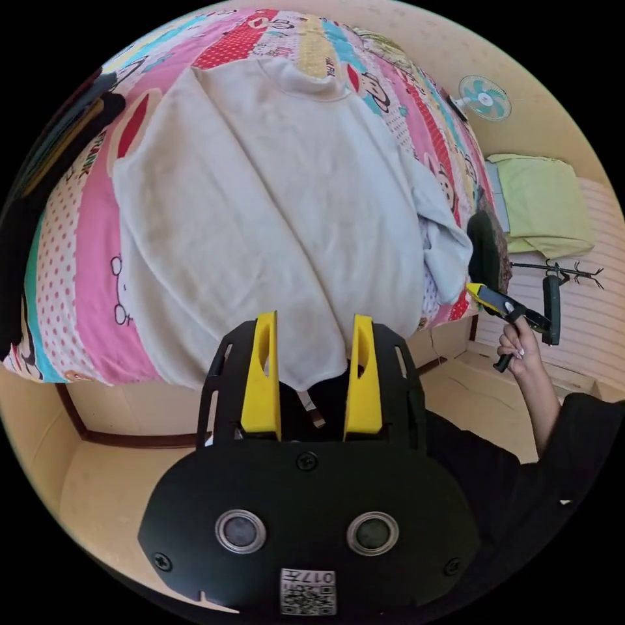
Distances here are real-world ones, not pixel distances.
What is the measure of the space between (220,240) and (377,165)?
10.91 inches

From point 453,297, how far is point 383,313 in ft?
0.681

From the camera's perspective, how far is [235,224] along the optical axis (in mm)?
178

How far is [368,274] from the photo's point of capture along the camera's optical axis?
0.266m

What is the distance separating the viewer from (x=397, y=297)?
0.996ft

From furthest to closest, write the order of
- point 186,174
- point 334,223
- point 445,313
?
1. point 445,313
2. point 334,223
3. point 186,174

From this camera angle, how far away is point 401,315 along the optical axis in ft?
1.040

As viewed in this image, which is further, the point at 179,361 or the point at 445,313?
the point at 445,313

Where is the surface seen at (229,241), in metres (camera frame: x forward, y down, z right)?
(0.181, -0.085, -0.096)

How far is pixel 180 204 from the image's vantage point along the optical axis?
14.5cm

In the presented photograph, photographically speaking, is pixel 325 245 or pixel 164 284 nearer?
pixel 164 284

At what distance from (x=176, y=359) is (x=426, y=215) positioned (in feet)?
1.567

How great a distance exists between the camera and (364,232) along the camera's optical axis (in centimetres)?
25.3

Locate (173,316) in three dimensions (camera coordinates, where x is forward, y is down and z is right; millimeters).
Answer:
(171, -3, -161)

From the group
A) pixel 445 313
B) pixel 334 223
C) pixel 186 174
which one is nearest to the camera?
pixel 186 174

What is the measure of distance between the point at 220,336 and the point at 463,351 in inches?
117.56

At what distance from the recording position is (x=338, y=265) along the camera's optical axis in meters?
0.242

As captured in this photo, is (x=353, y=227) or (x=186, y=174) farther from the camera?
(x=353, y=227)

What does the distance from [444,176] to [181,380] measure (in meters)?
0.811

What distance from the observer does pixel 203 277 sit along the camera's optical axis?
177 mm

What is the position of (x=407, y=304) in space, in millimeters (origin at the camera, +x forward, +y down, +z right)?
(317, -26, 170)

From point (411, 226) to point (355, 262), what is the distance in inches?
5.53

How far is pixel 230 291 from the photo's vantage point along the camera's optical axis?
0.633ft
